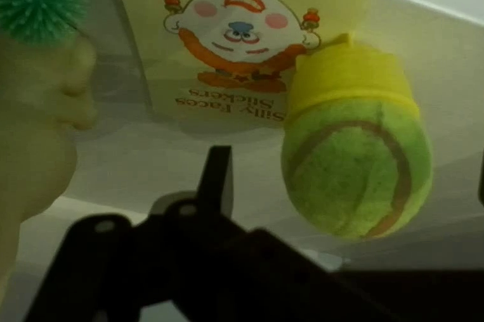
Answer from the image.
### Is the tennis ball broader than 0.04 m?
yep

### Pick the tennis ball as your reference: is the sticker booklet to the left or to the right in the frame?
left

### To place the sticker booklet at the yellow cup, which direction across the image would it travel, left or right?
right

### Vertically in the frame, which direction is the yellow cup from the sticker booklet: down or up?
down

